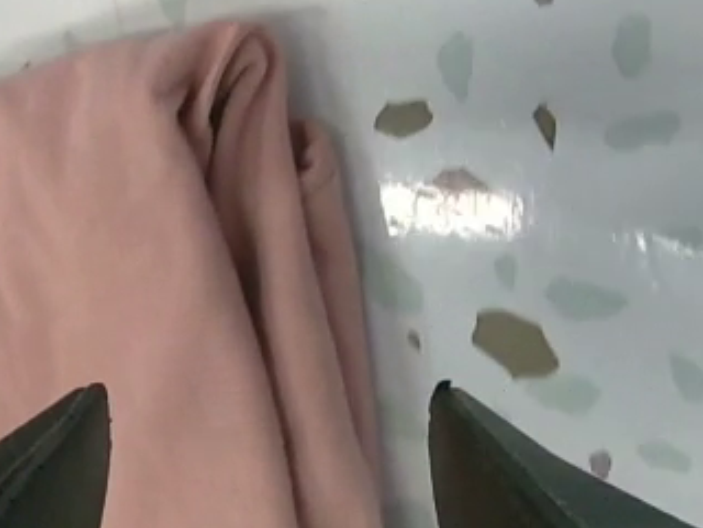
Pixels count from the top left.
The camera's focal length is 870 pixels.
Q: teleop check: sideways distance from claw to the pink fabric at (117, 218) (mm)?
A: Left by 36 mm
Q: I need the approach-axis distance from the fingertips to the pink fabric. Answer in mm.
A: 64 mm
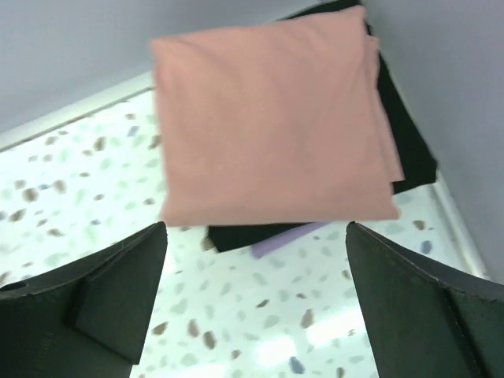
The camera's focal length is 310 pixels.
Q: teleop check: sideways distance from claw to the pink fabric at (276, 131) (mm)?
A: Right by 18 mm
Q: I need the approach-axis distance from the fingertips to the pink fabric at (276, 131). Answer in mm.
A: 158 mm
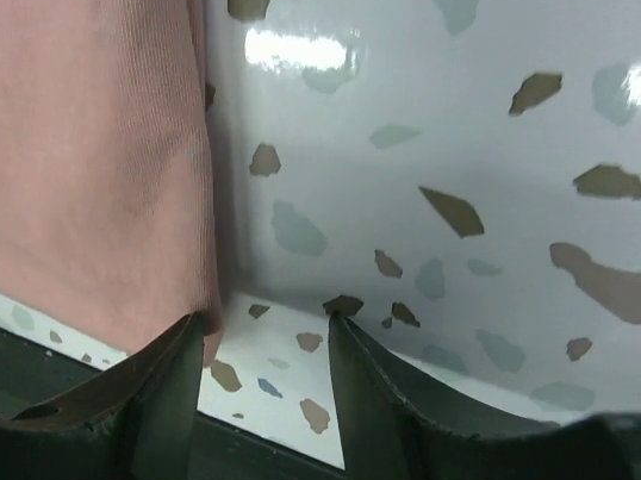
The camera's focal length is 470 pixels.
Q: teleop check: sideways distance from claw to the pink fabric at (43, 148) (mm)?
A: Left by 62 mm
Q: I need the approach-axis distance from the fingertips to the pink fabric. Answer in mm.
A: 27 mm
